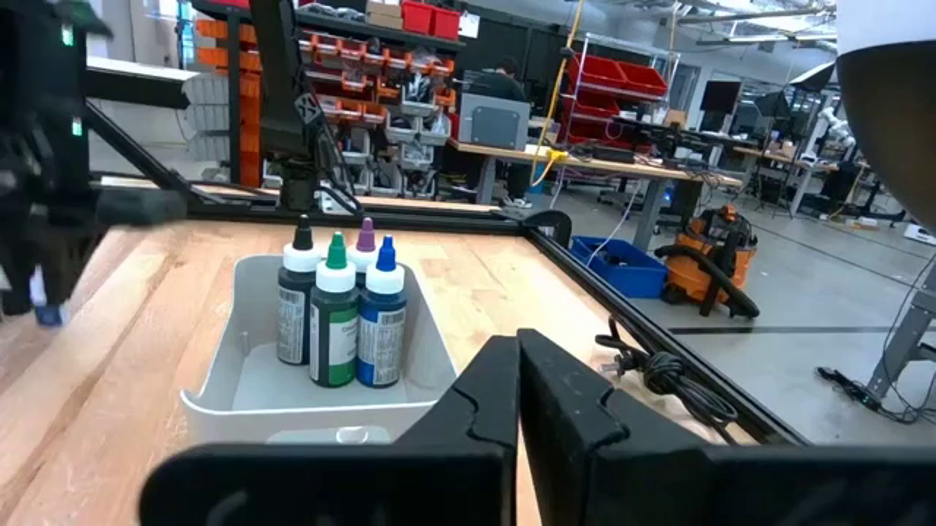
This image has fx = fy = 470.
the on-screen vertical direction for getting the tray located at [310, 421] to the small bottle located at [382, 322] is up
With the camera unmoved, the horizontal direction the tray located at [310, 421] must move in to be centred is right.
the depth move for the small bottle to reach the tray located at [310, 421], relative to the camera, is closer
